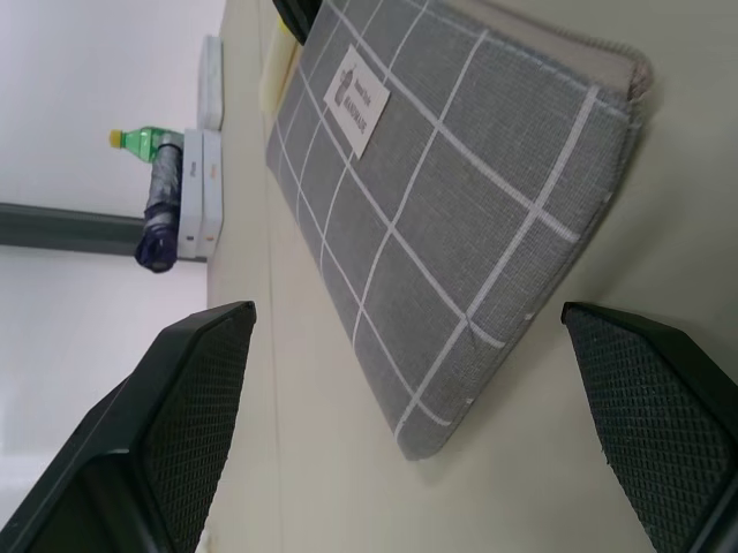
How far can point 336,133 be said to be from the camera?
0.198 meters

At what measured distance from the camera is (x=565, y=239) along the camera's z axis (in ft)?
0.311

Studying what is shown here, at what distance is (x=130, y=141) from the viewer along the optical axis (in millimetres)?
710

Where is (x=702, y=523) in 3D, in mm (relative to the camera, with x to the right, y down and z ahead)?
(45, 33, 61)

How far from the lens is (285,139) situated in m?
0.251

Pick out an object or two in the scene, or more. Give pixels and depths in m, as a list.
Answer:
- pouch [461,230]: 0.121 m

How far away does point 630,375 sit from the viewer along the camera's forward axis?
0.244 feet

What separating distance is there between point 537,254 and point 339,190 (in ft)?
0.356

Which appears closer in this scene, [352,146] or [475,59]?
[475,59]

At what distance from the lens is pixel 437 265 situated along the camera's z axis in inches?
5.10

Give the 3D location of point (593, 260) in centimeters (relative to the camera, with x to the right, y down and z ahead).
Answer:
(4.7, -0.4, 9.5)

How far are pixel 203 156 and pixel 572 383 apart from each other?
65.4cm

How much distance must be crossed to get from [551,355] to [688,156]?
1.89 inches

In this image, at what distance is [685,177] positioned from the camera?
0.261ft

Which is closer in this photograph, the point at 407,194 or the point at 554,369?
the point at 554,369

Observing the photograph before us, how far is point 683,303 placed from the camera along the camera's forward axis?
83 millimetres
